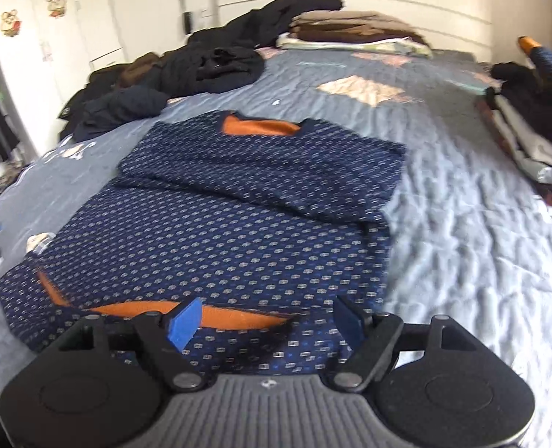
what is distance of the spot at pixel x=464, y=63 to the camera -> 957 mm.
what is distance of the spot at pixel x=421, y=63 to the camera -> 861 mm.
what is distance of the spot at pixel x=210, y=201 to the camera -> 337 mm.
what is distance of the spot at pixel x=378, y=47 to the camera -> 977 mm.
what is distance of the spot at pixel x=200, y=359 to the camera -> 191 mm.
